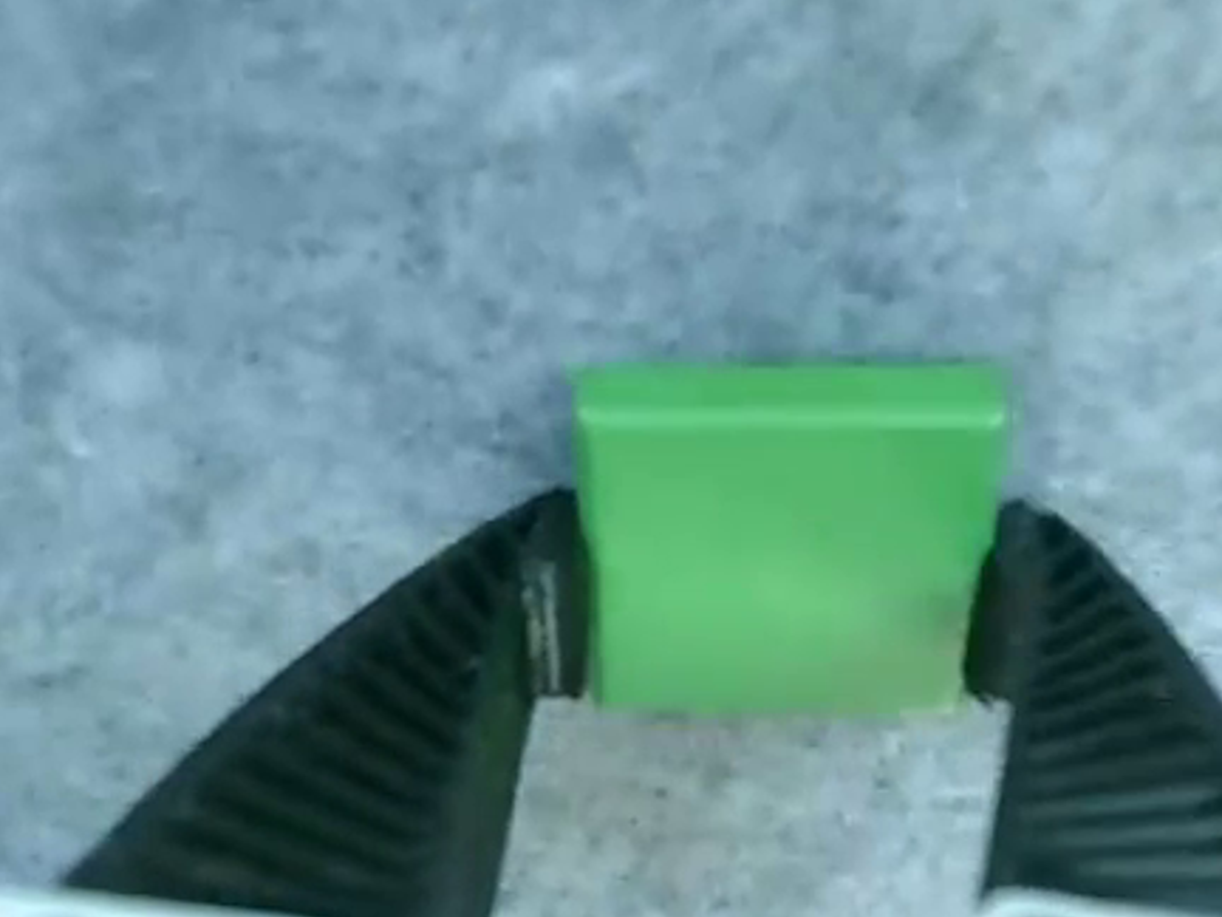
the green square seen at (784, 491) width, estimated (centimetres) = 3.4
